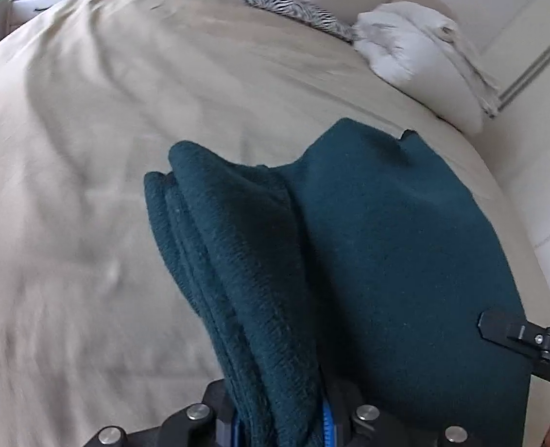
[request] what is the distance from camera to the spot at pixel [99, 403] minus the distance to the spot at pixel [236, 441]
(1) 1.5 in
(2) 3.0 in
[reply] (2) 3.0 in
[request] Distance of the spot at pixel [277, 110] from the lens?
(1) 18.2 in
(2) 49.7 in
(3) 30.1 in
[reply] (1) 18.2 in
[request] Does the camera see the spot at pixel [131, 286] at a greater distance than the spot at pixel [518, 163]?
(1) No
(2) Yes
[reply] (1) No
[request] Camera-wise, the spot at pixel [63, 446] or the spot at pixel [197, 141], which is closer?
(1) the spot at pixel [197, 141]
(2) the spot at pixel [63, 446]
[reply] (2) the spot at pixel [63, 446]
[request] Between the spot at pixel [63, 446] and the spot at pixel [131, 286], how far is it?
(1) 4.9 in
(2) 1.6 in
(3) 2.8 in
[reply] (1) 4.9 in
